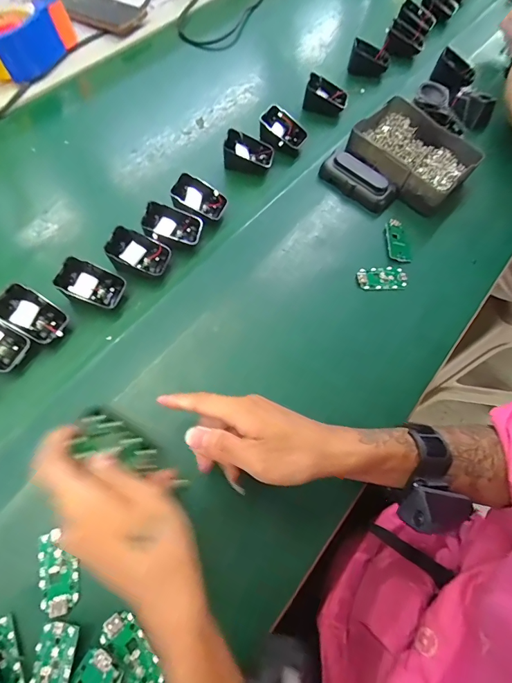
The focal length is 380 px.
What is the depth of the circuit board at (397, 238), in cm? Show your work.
Endpoints: (392, 218), (400, 263)
True size ≈ 6.0 cm
Size in pixels = √((400 − 392)² + (263 − 218)²) = 46 px
Distance = focal length × true size / size in pixels = 380 × 6.0 / 46 = 49.6 cm
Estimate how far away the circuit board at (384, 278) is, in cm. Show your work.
Endpoints: (355, 279), (408, 278)
True size ≈ 6.6 cm
Size in pixels = √((408 − 355)² + (279 − 278)²) = 53 px
Distance = focal length × true size / size in pixels = 380 × 6.6 / 53 = 47.3 cm
